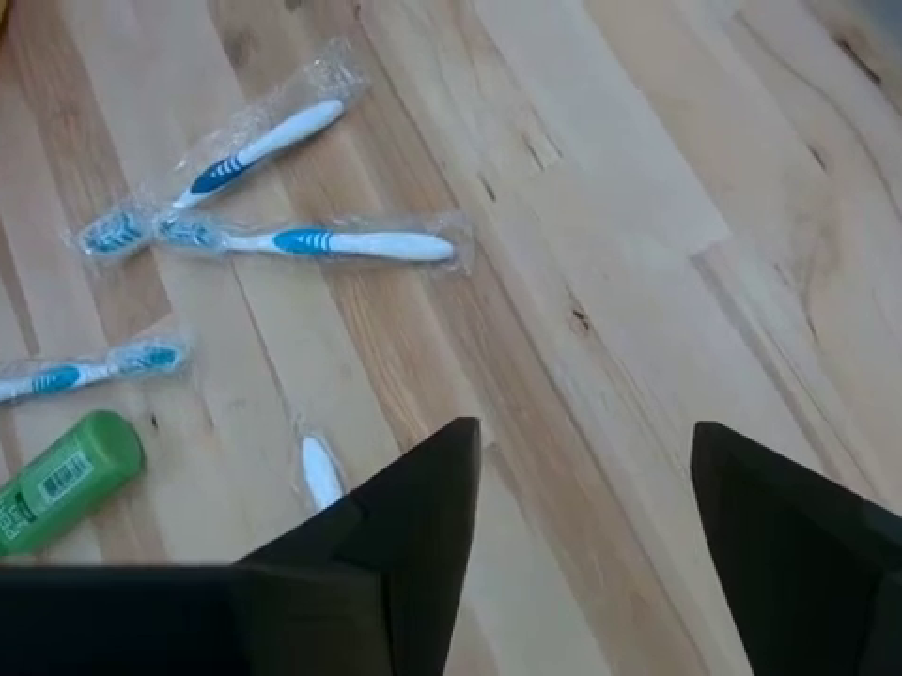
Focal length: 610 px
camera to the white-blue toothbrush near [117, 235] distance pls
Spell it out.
Thirty-two centimetres
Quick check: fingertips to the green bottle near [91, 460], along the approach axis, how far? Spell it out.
Sixteen centimetres
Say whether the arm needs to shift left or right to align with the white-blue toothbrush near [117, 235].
Left
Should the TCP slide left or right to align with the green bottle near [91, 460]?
Left
